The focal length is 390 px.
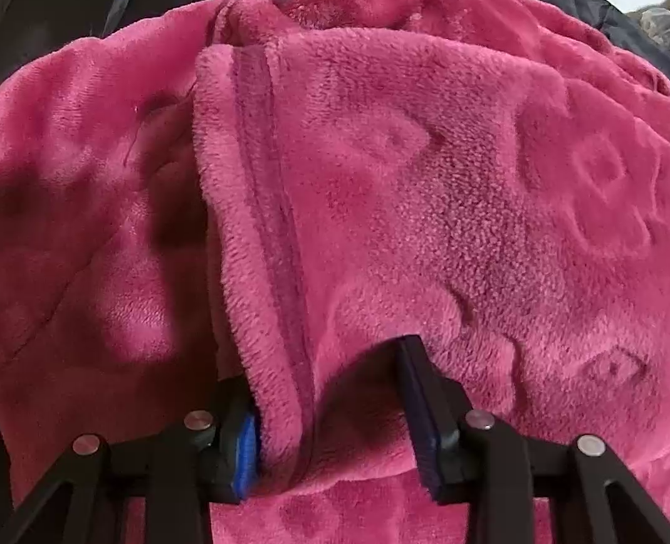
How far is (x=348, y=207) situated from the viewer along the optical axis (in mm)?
99

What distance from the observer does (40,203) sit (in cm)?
11.4

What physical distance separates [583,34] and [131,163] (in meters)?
0.251

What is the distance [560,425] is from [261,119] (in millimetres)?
130

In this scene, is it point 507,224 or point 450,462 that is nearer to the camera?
point 450,462

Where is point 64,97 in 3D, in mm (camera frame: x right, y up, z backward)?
(-106, 66, -112)

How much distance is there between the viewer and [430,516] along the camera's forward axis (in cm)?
11.1

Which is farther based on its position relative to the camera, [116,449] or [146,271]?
[146,271]

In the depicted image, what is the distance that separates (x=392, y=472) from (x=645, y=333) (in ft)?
0.336

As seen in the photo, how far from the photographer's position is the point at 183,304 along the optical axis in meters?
0.112

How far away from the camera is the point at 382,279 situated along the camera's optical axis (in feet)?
0.338

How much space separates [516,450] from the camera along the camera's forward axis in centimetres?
6.6

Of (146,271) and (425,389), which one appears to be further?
(146,271)

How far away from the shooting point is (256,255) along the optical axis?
8.9 cm

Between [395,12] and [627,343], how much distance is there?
0.145m

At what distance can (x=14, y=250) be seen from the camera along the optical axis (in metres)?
0.108

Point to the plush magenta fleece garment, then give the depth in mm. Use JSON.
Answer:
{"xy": [408, 172], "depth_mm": 100}

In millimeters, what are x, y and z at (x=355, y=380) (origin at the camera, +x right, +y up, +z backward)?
(5, -30, -104)
